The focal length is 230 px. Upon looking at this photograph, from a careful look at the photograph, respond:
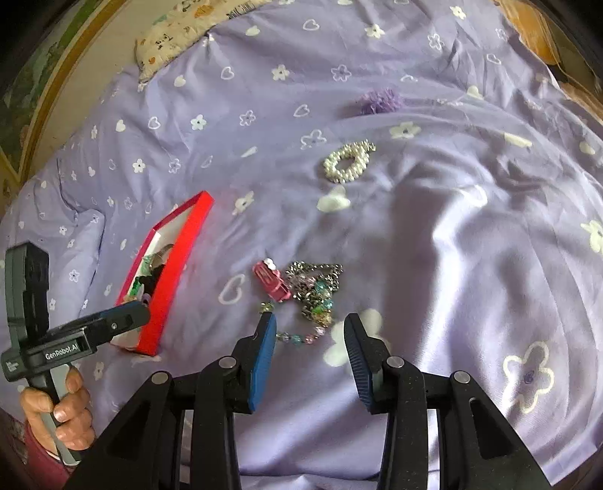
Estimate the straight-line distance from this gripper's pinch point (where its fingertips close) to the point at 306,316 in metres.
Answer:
0.038

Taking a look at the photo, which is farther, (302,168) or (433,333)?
(302,168)

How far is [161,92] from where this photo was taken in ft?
1.369

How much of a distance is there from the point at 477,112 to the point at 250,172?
0.374 m

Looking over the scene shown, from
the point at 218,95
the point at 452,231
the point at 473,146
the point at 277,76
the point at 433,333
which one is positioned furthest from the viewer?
the point at 218,95

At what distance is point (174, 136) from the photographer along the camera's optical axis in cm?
48.2

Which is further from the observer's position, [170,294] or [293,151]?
[293,151]

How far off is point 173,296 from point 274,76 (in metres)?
0.508

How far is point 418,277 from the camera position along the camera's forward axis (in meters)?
0.132

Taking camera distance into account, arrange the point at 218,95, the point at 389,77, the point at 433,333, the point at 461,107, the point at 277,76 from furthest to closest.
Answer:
the point at 218,95, the point at 277,76, the point at 389,77, the point at 461,107, the point at 433,333

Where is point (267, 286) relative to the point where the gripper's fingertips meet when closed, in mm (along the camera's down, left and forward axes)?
(-13, 34, 66)

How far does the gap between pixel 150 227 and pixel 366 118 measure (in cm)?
54.5

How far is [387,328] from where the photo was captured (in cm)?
12.9

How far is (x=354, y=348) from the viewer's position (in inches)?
3.64

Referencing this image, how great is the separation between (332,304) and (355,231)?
0.068 meters

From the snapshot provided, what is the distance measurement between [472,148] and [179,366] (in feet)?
1.247

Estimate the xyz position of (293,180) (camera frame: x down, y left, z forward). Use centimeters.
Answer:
(-10.0, 1.6, 28.4)

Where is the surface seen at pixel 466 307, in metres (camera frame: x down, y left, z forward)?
(0.030, -0.098, 0.115)

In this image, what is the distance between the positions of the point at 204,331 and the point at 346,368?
144mm

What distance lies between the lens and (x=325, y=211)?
0.752 feet

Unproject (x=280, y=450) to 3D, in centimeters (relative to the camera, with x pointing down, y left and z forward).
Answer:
(11.9, 1.6, 10.7)

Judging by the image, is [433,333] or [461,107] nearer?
[433,333]

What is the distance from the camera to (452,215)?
0.453 feet

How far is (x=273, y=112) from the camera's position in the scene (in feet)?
1.456

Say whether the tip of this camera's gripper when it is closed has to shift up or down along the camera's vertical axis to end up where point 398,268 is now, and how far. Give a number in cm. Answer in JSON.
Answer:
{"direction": "up", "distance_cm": 3.0}

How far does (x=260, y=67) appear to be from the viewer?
0.406m

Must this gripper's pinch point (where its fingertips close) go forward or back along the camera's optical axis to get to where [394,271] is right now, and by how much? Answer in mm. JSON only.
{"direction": "forward", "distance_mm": 20}
